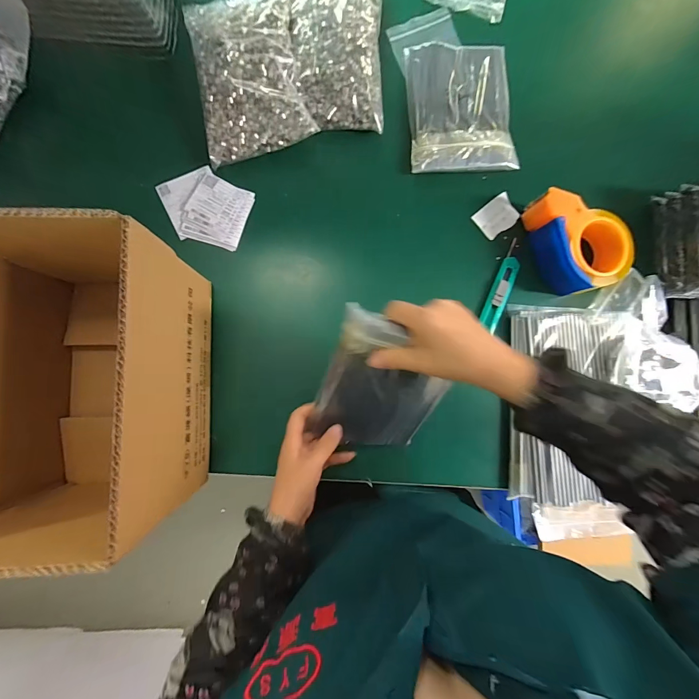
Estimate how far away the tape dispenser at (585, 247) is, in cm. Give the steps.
Endpoints: (529, 241), (634, 241)
True size ≈ 14.0 cm
Size in pixels = 634 - 529 = 105 px
Focal length ≈ 330 px
Distance = focal length * true size / size in pixels = 330 * 14.0 / 105 = 44.0 cm
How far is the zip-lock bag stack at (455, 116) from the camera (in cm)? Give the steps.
Endpoints: (462, 45), (462, 172)
True size ≈ 17.9 cm
Size in pixels = 172 - 45 = 127 px
Distance = focal length * true size / size in pixels = 330 * 17.9 / 127 = 46.5 cm
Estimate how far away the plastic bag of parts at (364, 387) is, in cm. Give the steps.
Endpoints: (394, 322), (352, 450)
True size ≈ 14.7 cm
Size in pixels = sqrt((394 - 352)^2 + (450 - 322)^2) = 135 px
Distance = focal length * true size / size in pixels = 330 * 14.7 / 135 = 35.9 cm
